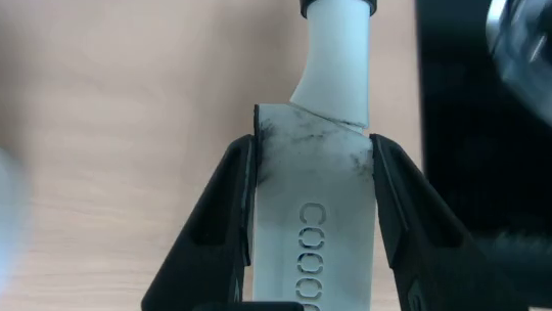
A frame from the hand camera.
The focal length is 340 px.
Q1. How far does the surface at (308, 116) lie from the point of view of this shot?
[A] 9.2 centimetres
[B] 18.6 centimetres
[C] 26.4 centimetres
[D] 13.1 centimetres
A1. D

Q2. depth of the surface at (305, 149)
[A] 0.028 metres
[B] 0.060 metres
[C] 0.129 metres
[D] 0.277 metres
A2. C

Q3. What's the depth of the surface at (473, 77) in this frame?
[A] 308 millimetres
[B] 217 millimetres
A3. A

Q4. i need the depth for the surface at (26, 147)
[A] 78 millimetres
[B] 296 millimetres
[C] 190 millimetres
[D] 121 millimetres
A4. B

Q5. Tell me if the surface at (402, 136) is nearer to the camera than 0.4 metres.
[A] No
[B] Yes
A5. B

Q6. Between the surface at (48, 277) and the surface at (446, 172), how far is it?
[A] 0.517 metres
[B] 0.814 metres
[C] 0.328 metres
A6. C

